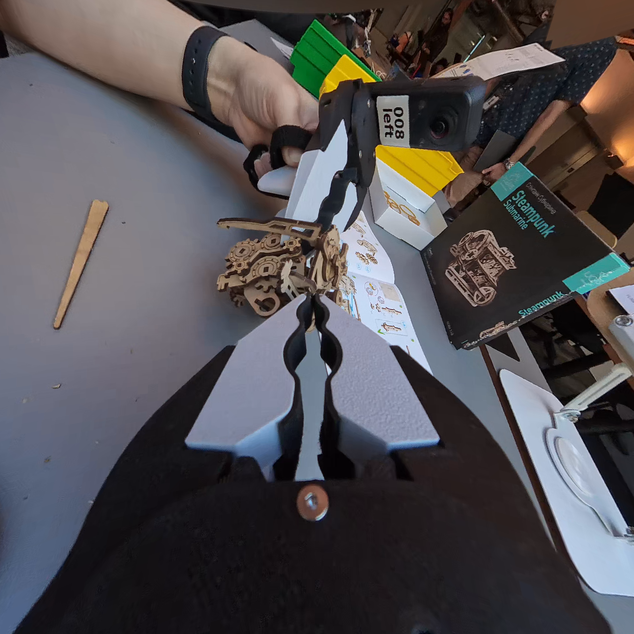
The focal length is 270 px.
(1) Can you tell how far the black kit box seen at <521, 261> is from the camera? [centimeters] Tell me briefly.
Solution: Approximately 30.2 cm.
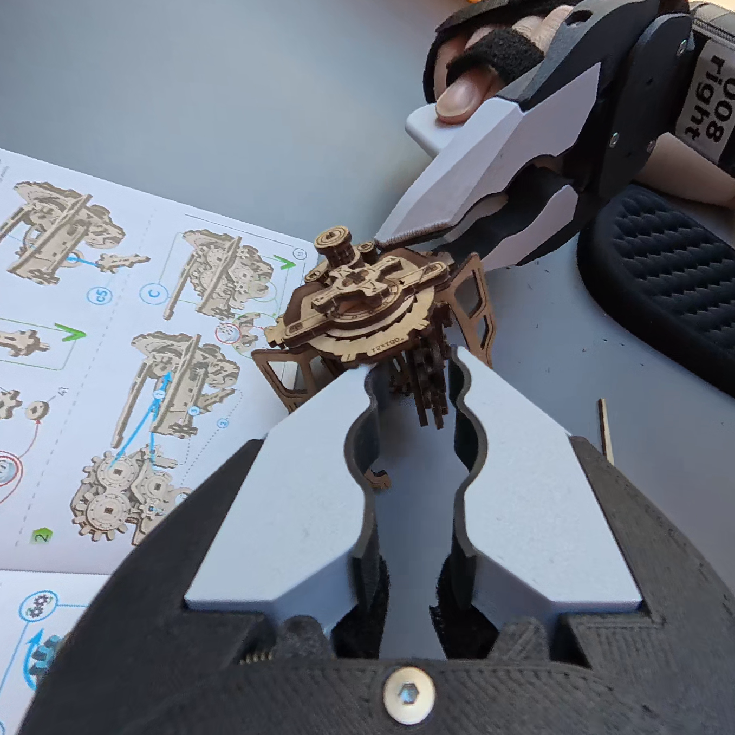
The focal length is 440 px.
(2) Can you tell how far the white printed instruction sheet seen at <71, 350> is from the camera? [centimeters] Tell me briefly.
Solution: Approximately 17.4 cm.
